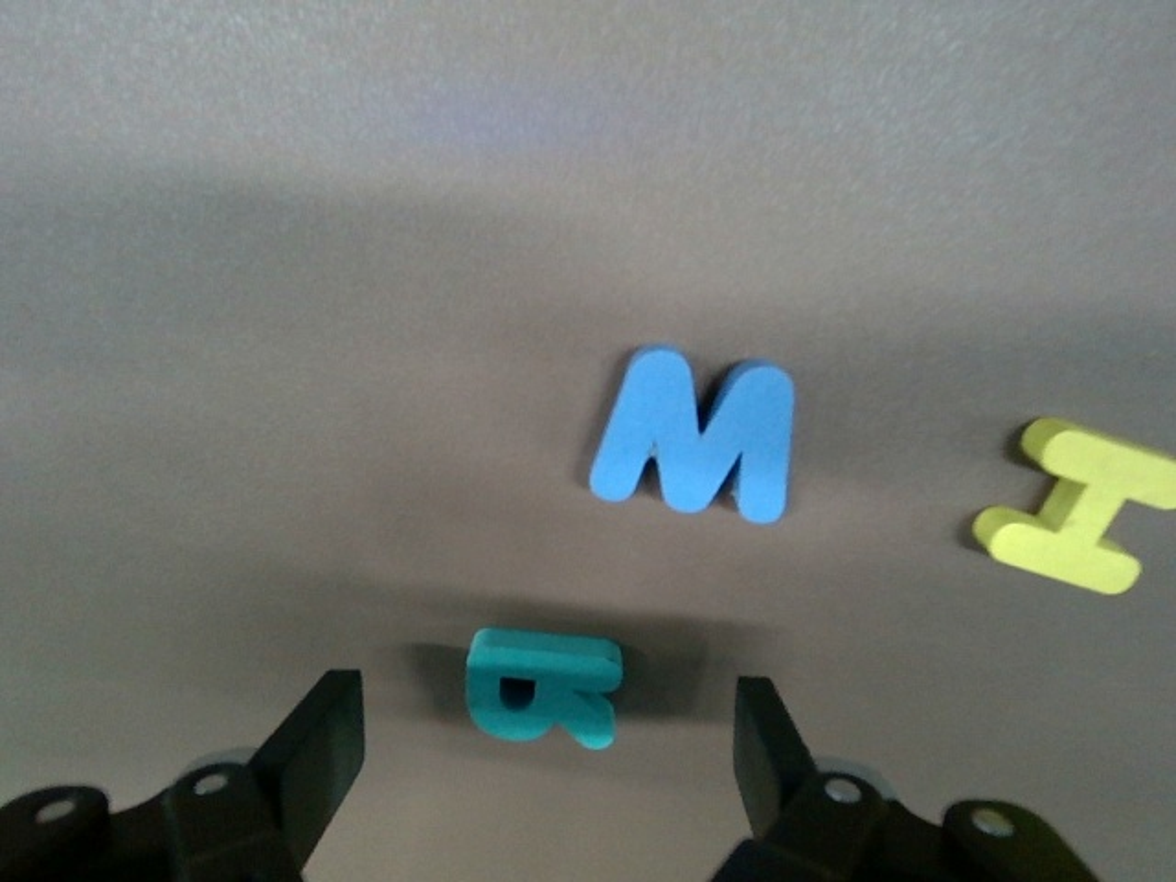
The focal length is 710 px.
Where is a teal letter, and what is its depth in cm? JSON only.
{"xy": [541, 684], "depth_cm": 15.7}
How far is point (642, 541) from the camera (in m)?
0.151
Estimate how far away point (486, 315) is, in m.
0.135
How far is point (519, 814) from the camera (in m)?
0.178
